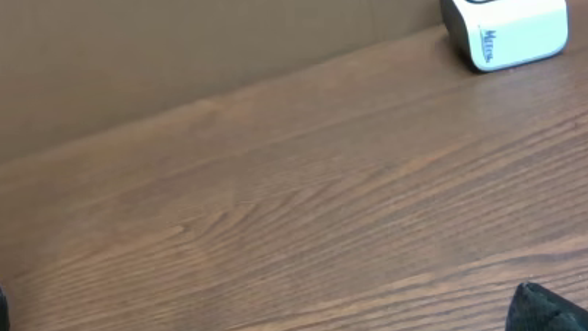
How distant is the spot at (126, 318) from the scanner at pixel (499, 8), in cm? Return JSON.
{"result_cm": 42.5}
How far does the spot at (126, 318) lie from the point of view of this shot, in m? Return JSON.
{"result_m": 0.332}
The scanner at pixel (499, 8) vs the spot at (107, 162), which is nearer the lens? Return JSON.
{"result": "scanner at pixel (499, 8)"}
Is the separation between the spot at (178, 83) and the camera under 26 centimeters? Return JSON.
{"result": false}
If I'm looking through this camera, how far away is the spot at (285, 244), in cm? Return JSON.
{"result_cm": 35.6}
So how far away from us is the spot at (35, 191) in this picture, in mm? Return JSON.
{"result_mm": 528}
